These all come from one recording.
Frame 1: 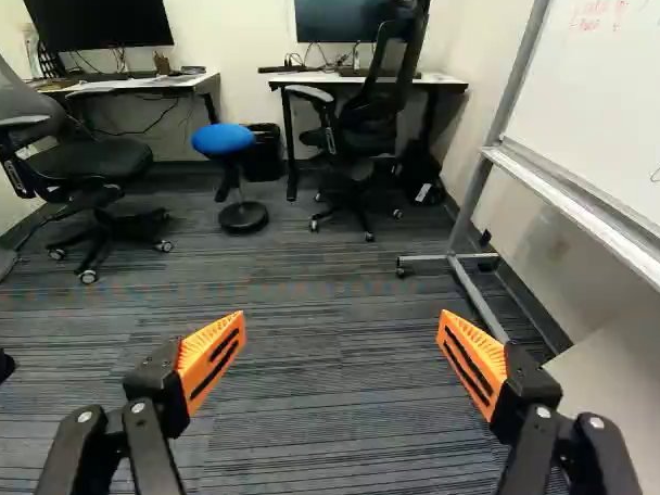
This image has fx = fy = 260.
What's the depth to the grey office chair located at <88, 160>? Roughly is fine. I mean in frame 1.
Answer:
122 cm
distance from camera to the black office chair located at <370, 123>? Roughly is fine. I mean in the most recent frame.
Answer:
134 cm
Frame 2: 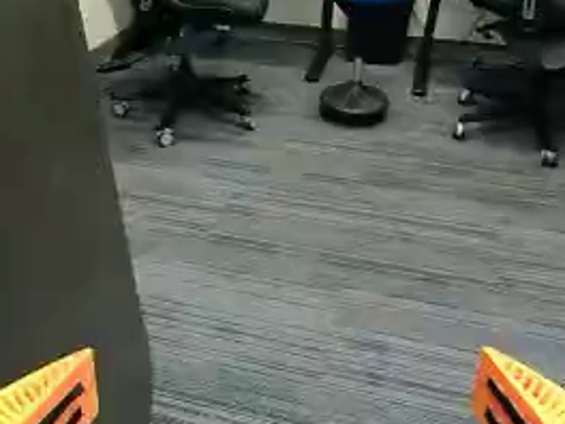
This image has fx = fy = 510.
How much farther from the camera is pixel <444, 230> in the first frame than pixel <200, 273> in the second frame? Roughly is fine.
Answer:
22 cm
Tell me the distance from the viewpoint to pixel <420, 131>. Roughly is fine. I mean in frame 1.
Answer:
216 cm
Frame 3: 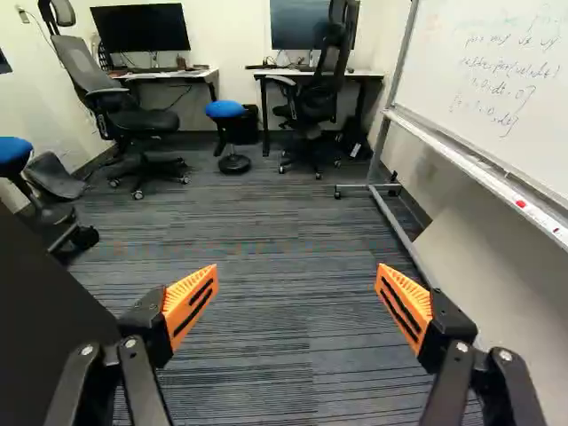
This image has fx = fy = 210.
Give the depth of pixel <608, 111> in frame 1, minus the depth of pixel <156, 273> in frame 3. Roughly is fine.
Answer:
-60 cm
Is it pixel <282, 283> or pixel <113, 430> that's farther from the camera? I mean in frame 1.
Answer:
pixel <282, 283>
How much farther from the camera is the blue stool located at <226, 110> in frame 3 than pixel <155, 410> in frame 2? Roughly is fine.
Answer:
56 cm
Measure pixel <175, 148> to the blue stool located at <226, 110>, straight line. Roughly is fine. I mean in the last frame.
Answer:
118 cm
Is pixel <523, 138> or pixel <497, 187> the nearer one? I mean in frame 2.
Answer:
pixel <497, 187>
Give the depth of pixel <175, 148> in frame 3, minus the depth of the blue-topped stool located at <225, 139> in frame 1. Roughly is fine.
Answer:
115 cm
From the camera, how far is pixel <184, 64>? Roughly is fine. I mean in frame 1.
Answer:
192 cm
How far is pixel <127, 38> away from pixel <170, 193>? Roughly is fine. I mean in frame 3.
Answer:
158 cm
